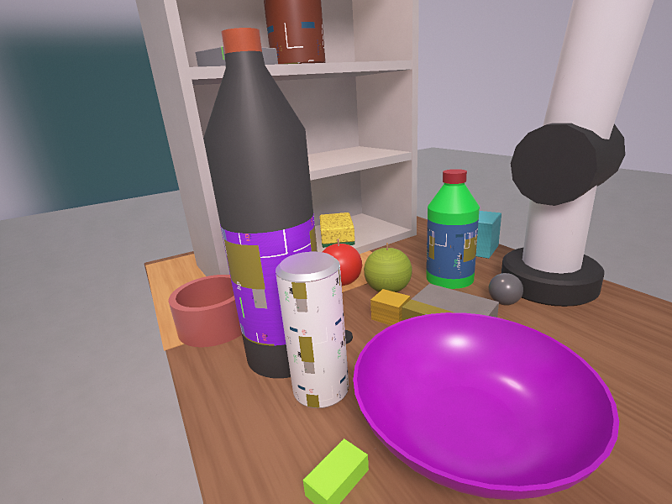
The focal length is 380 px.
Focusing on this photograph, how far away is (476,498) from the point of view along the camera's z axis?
0.853 feet

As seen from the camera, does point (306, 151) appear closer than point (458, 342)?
Yes

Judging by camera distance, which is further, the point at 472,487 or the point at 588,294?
the point at 588,294

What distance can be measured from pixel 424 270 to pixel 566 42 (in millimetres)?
327

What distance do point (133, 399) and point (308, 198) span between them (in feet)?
4.538

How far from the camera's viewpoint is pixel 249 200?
315 mm

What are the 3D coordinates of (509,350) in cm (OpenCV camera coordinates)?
(16.3, 9.3, 36.0)

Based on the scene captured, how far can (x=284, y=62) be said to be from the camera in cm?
56.4

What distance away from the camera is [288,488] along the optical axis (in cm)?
27.6

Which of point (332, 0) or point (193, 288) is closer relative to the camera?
point (193, 288)

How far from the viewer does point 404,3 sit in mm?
590

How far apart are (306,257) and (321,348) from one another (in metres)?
0.076

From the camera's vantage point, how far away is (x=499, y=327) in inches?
14.52

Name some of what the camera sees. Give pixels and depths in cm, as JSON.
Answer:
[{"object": "sponge", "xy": [337, 229], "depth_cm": 65.4}, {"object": "bottle", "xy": [258, 193], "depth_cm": 31.2}, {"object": "block", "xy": [336, 474], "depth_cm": 26.5}]

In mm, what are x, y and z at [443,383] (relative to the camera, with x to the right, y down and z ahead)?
(99, 122, 356)

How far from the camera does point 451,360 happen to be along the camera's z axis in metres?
0.373

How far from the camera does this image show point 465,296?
452mm

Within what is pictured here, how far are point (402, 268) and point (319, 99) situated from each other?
383 millimetres
